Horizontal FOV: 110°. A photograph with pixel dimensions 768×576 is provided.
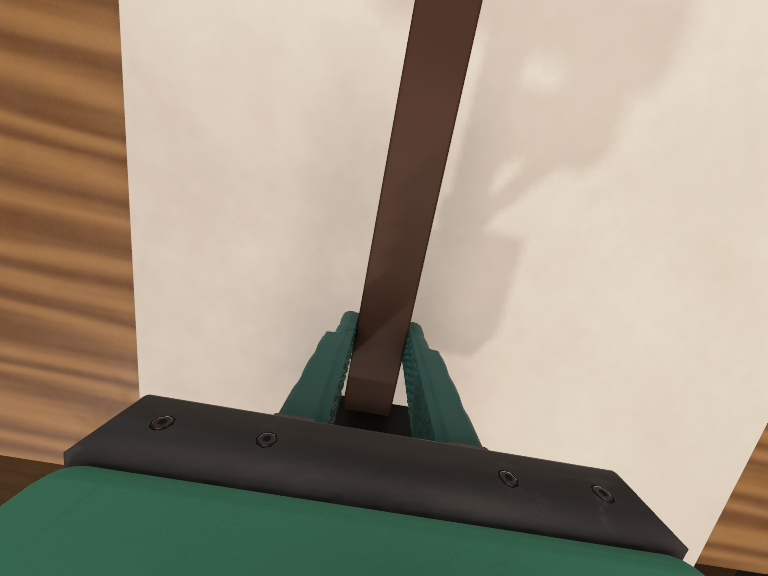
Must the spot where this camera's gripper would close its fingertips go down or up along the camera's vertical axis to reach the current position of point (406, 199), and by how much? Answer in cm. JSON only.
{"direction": "up", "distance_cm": 8.6}

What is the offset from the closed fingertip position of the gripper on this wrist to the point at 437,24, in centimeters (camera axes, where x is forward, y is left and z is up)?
(-6.3, -3.1, 17.2)

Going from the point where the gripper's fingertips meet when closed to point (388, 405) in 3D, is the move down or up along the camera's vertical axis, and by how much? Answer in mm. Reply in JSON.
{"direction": "down", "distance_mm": 51}

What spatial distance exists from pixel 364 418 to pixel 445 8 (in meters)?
0.245

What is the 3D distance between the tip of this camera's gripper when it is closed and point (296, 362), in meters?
0.215

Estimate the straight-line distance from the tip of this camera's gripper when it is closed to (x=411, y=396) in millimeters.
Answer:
74

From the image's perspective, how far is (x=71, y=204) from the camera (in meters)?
0.336

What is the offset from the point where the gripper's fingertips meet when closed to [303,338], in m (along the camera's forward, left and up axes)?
(0.159, 0.106, -0.035)

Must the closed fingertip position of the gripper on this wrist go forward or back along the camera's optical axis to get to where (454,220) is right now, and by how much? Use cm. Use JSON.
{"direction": "forward", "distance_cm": 12.6}

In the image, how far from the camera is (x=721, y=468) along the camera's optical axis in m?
0.409

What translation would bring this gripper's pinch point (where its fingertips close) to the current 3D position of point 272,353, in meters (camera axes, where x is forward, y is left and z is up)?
(0.164, 0.149, -0.056)

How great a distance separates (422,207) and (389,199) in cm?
2.0

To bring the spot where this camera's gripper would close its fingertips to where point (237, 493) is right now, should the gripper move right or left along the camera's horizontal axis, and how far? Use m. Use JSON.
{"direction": "left", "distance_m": 0.025}

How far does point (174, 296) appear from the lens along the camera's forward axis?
1.156ft

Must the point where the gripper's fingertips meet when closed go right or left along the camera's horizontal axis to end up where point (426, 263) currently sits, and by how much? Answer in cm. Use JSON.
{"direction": "right", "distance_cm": 5.7}

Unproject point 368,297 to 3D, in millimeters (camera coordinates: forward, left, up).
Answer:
(176, 10, -6)

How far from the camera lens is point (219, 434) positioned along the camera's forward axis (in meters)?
0.062

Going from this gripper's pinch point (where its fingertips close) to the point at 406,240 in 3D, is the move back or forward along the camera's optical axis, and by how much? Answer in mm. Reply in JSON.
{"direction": "back", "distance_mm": 38}

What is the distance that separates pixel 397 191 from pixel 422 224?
0.081 ft

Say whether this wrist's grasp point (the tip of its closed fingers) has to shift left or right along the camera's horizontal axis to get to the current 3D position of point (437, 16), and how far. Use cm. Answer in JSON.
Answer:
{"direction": "right", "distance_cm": 3.1}
